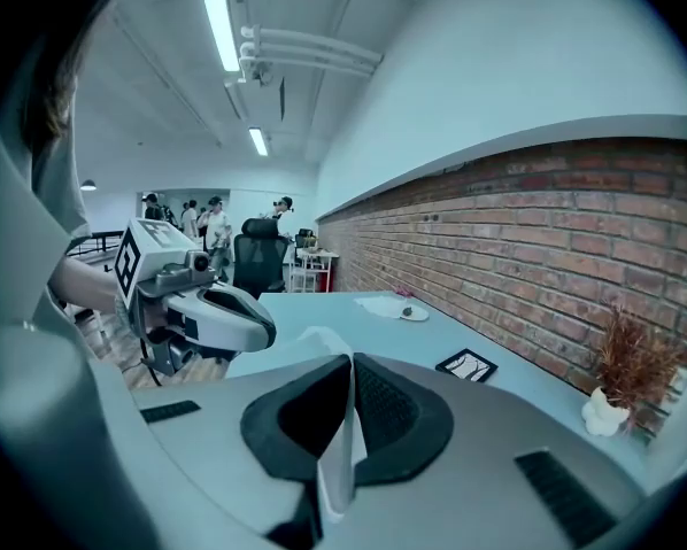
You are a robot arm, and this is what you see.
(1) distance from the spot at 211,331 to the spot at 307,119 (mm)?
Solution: That's roughly 3874mm.
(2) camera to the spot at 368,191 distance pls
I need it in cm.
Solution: It's 127.0cm away.
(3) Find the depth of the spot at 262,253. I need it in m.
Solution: About 1.449m from the camera.
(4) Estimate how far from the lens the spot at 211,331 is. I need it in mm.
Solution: It's roughly 125mm from the lens.
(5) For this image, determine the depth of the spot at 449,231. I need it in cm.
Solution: The camera is 69.5cm from the spot at 449,231.
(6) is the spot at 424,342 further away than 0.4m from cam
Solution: Yes
